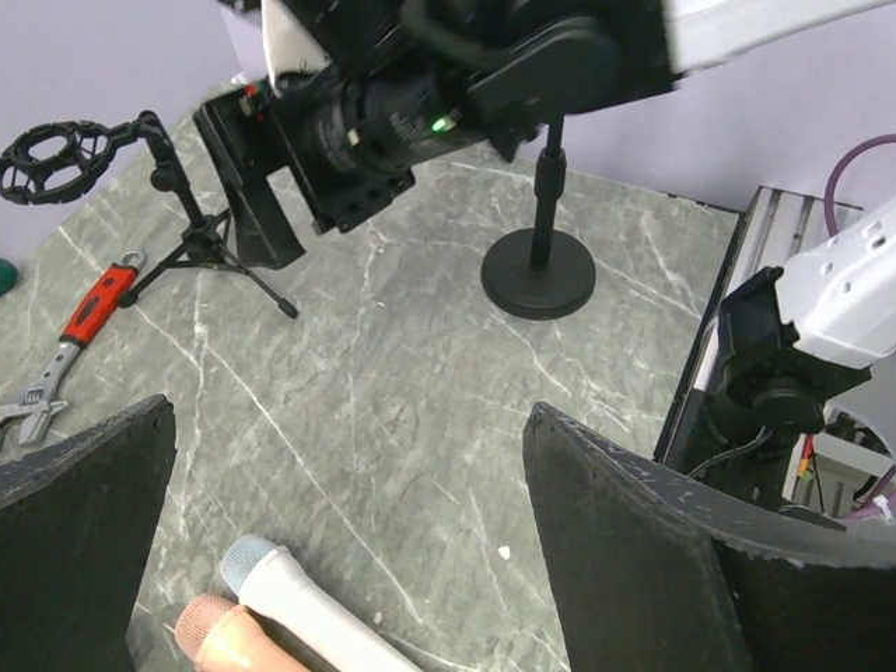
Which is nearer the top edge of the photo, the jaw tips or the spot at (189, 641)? the jaw tips
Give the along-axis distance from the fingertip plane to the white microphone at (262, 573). ~5.9 centimeters
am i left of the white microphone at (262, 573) no
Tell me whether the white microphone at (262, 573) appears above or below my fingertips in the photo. below
